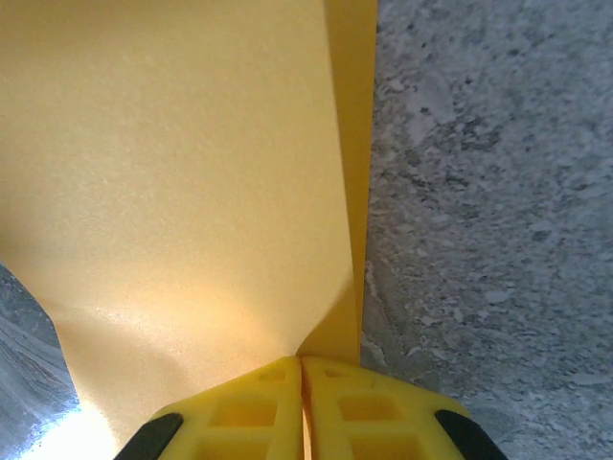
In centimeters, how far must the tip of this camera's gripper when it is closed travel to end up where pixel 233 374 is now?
2.2

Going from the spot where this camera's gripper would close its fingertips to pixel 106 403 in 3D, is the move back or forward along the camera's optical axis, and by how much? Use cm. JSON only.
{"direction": "forward", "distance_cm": 3.7}

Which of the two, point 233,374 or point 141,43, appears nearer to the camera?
point 141,43

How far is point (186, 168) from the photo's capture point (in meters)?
0.077

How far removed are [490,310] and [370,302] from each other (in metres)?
0.023

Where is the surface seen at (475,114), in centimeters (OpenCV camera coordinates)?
(2.6, -1.8, 5.8)

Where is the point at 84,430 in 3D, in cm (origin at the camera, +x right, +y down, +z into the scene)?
(-8.8, 7.9, 14.6)

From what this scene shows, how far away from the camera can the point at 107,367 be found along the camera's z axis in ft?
0.394

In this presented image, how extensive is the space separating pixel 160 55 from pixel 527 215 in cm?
7.0

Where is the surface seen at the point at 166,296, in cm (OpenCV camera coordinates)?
(-3.6, 1.7, 9.5)

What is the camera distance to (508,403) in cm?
7.6

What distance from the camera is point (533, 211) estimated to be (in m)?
0.060

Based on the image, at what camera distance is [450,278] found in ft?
0.228

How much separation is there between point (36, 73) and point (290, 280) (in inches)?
2.74

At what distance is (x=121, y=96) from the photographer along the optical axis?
74 millimetres

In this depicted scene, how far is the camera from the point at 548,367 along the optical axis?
0.229 ft

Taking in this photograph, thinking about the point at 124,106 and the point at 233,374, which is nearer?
the point at 124,106

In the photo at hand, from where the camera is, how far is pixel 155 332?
0.103 meters

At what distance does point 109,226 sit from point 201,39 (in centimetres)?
5.2

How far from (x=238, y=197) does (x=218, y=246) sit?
0.53 inches

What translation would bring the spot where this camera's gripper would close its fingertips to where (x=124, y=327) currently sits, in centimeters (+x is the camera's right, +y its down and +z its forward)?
(-5.4, -0.7, 1.4)

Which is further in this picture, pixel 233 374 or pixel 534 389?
pixel 233 374

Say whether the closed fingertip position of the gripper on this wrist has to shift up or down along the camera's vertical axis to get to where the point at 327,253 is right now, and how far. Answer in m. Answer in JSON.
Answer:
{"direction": "up", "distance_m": 0.031}

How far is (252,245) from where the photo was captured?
8.0cm

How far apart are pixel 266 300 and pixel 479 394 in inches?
1.94
